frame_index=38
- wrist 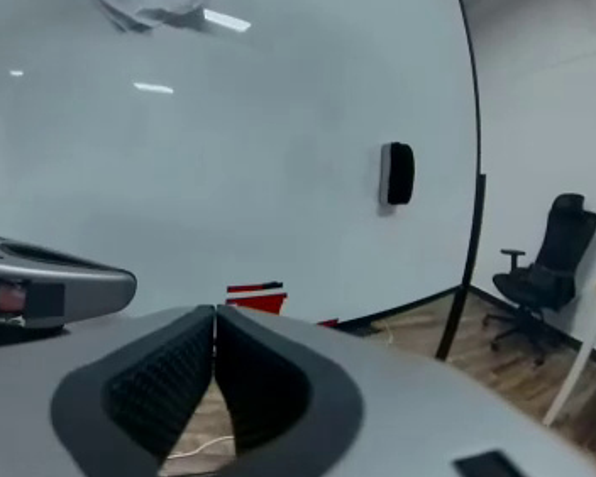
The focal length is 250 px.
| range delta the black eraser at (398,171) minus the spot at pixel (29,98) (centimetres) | 29.9 |
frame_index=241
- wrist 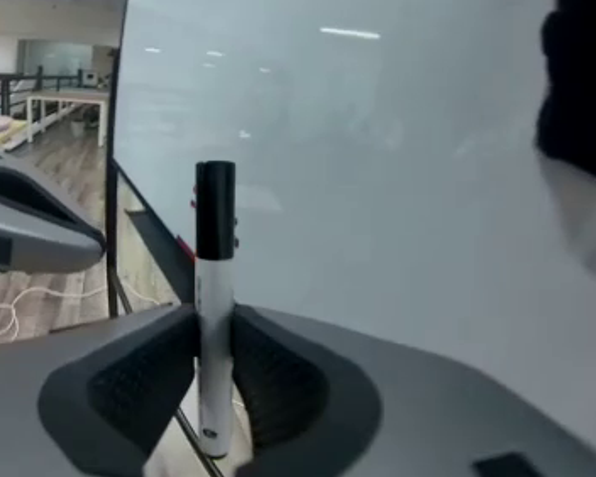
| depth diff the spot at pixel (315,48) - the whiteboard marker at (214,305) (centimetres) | 5.1 |
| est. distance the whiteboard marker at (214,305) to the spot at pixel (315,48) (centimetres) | 18.9 |
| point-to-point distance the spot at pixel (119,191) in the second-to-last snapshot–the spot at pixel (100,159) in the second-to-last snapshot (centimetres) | 5.1 |
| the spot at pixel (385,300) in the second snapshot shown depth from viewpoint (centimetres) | 18.1 |
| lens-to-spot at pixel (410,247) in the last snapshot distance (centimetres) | 16.5 |
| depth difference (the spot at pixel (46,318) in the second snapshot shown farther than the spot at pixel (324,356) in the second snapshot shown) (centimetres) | 68.5 |
